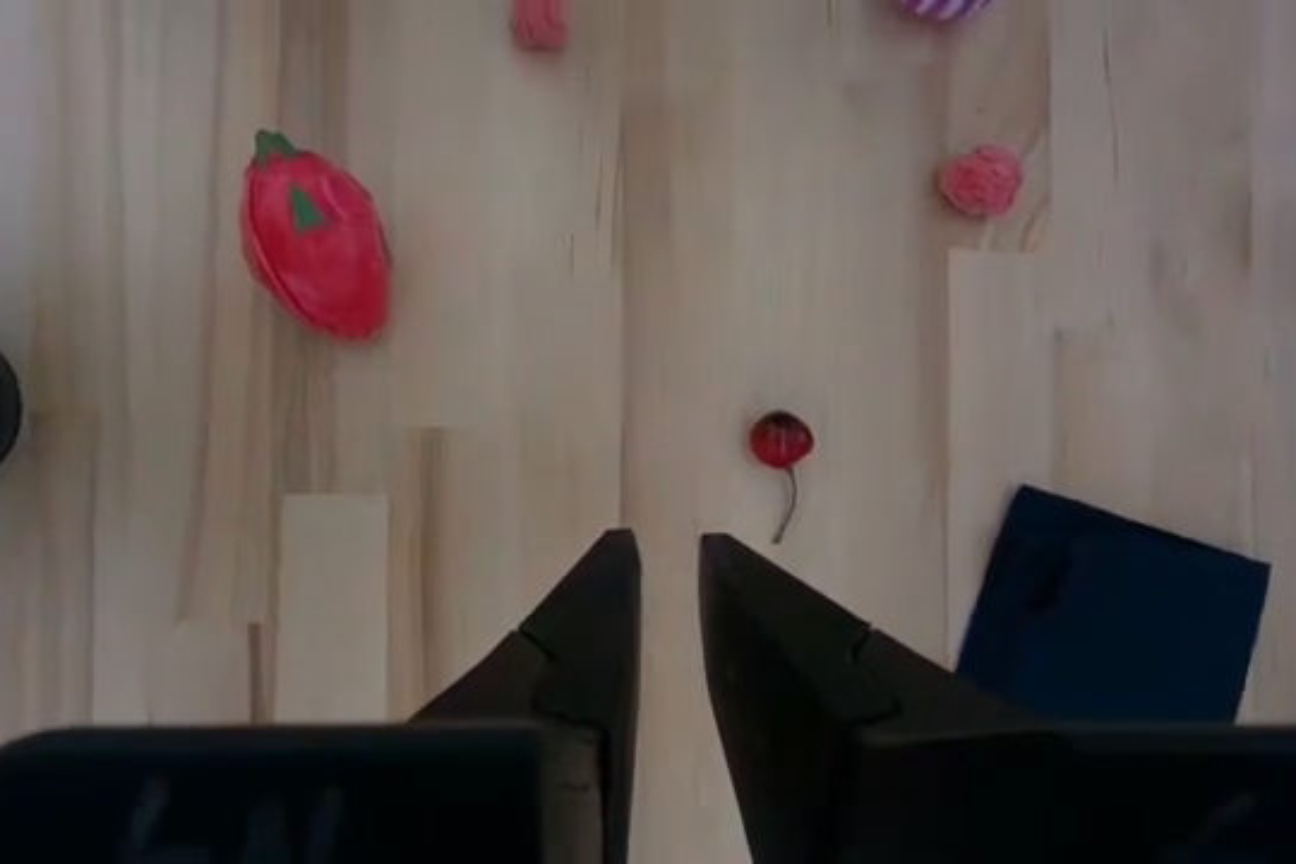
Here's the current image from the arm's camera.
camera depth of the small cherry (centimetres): 30.4
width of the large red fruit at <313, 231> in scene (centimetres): 4.7
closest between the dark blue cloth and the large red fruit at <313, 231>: large red fruit
